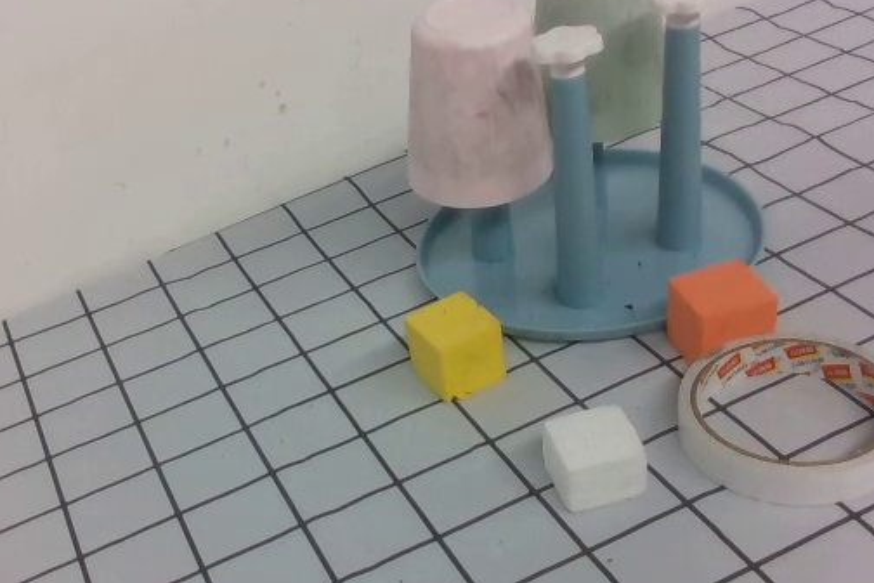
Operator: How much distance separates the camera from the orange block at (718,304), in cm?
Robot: about 48.1 cm
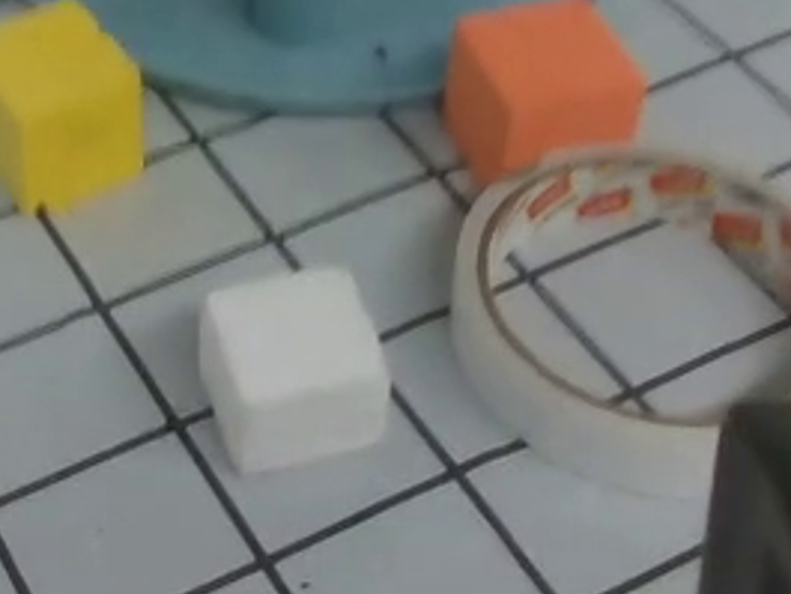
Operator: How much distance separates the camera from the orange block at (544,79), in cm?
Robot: about 44.4 cm
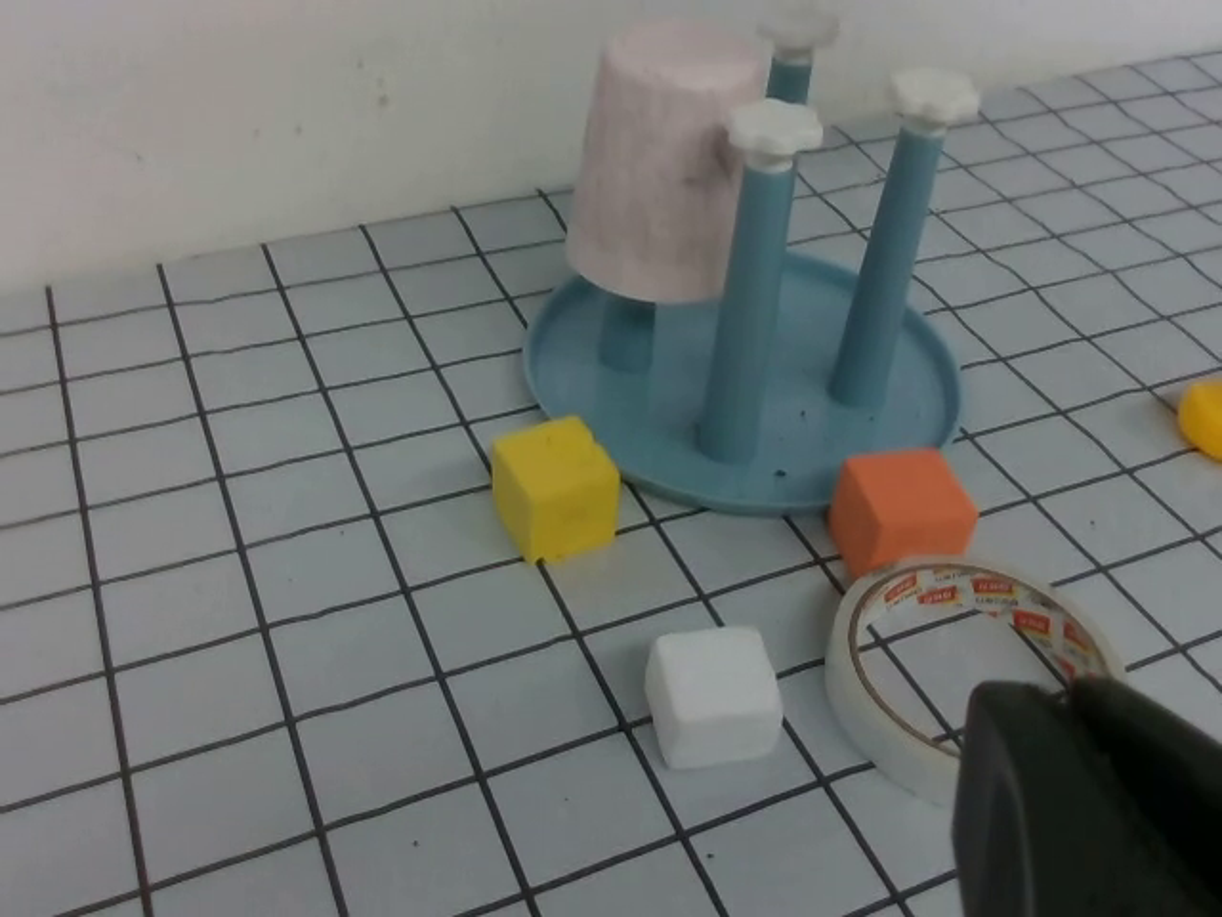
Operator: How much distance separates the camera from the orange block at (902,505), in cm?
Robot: about 40.1 cm
